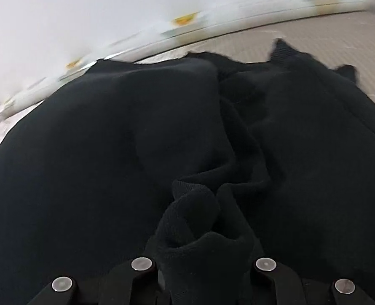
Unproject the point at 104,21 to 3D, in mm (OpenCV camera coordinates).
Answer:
(-155, -235, 420)

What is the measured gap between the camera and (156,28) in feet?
1.366

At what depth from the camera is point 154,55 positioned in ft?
1.353

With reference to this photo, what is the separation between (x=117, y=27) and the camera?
42.5cm

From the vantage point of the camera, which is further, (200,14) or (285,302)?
(200,14)

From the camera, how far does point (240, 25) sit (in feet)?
1.257

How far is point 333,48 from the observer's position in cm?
29.0

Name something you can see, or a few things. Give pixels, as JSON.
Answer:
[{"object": "garment", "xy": [72, 155]}]

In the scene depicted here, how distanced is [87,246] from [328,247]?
0.406ft

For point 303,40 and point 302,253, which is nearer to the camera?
point 302,253

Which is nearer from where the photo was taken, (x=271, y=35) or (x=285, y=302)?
(x=285, y=302)

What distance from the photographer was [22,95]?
1.725ft

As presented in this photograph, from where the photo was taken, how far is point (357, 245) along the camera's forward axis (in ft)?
0.345

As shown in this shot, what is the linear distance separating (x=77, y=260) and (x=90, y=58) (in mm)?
431

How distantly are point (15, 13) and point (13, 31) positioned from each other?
4.3 centimetres

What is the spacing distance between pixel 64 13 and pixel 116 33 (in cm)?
11.8

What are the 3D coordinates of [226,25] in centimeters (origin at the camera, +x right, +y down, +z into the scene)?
(6.0, -20.4, 38.5)

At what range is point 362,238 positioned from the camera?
10.7 cm
